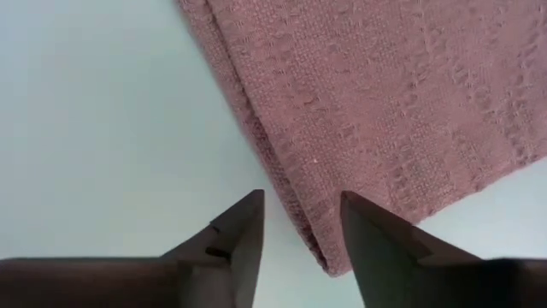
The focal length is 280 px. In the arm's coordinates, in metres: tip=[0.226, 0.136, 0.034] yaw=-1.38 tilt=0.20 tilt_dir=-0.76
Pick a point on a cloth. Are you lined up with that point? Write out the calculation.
Cloth: at (385, 90)
Spot straight below the gripper: (285, 179)
Gap right in the picture ~ 0.052 m
Gap up in the picture ~ 0.043 m
Picture right, in the arm's axes = (cos(yaw), sin(yaw)) = (cos(-1.38), sin(-1.38)) = (0.190, -0.982)
Picture up, in the arm's axes = (-sin(yaw), cos(yaw)) = (0.982, 0.190)
Move = gap right * picture right + gap up * picture up = 0.052 * (0.190, -0.982) + 0.043 * (0.982, 0.190) = (0.052, -0.043) m
Goal = tip + move = (0.226, 0.136) + (0.052, -0.043) = (0.278, 0.093) m
Length of the move = sqrt(0.052**2 + (-0.043)**2) = 0.067 m
Lined up (within 0.02 m)? 0.067 >= 0.02, so no
